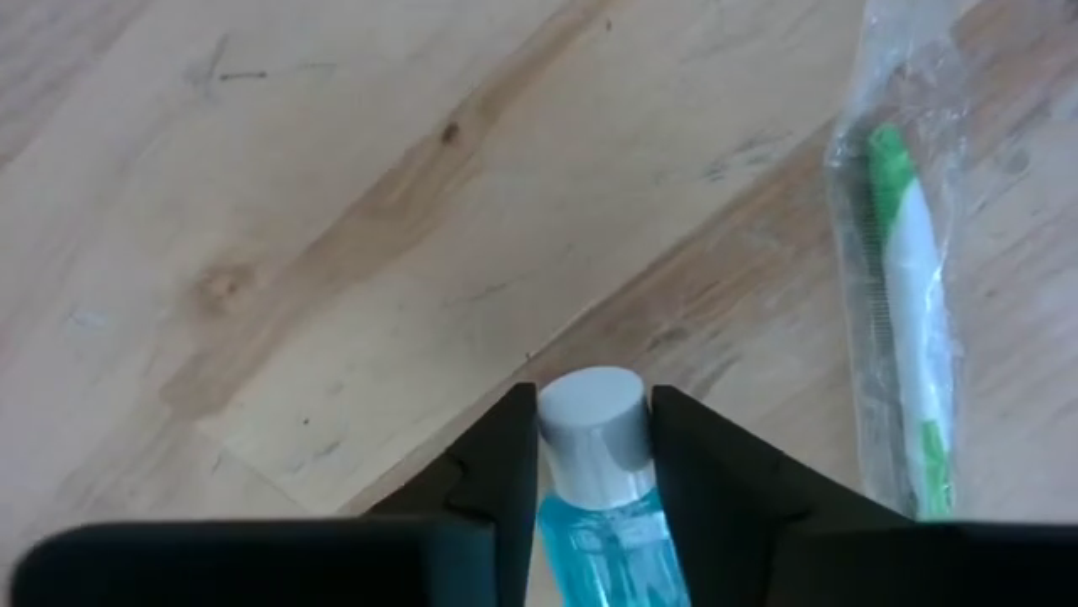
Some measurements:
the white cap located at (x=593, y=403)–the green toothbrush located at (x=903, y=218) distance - 6.8 cm.
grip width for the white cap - 1.8 cm.
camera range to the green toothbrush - 10.2 cm.
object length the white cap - 2.6 cm.
